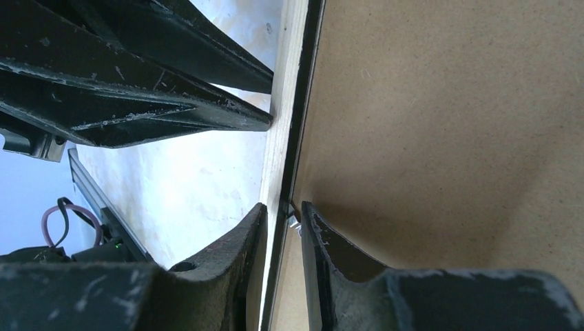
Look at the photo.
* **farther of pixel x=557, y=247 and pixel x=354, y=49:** Pixel x=354, y=49.
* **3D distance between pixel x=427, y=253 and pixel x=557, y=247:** 3.9cm.
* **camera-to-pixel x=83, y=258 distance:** 38.5cm.
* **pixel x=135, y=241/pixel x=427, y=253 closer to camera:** Pixel x=427, y=253.
